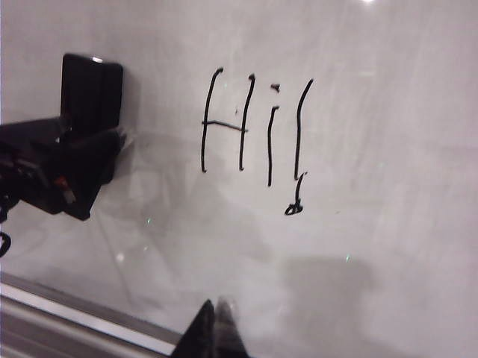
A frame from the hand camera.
Left of the end effector or right of it, where's the whiteboard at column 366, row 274? -> right
Teleop check — nudging the hand 0.1m forward, would it still be short of the whiteboard? True or false? -> true
